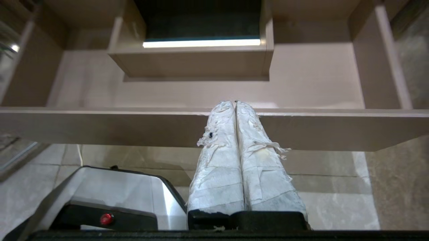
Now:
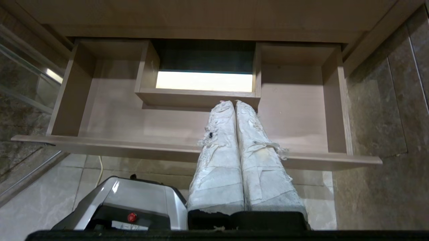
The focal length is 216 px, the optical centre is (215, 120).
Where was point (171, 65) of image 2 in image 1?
[161, 33]
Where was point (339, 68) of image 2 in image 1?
[378, 8]
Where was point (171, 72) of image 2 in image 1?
[161, 40]
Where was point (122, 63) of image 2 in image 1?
[100, 32]
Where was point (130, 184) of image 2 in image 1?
[105, 175]
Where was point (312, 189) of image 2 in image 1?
[343, 181]
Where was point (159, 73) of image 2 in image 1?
[145, 41]
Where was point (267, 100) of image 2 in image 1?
[281, 63]
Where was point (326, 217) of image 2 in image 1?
[365, 216]
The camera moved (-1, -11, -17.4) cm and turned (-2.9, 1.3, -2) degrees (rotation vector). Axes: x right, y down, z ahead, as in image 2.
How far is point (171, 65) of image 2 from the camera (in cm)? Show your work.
Same point in image 1: (161, 33)
Lens distortion: small
With the camera's turn undone = (161, 33) rotated by (2.9, -1.3, 2) degrees = (158, 17)
Disparity in y = 17 - 65 = -48 px
Pixels from centre = 17 - 120 = -103 px
Depth = (focal length * move down - pixels from centre * move ahead) / disparity = (216 * (-11) - (-103) * (-17.4)) / (-48) = (-2376 - 1792.2) / (-48) = -4168.2 / (-48) = 86.8 cm
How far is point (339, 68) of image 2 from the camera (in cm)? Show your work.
Same point in image 1: (378, 8)
Lens distortion: small
With the camera's turn undone = (378, 8) rotated by (2.9, -1.3, 2) degrees = (379, 2)
Disparity in y = 2 - 68 = -66 px
Pixels from centre = 2 - 120 = -118 px
Depth = (focal length * move down - pixels from centre * move ahead) / disparity = (216 * (-11) - (-118) * (-17.4)) / (-66) = (-2376 - 2053.2) / (-66) = -4429.2 / (-66) = 67.1 cm
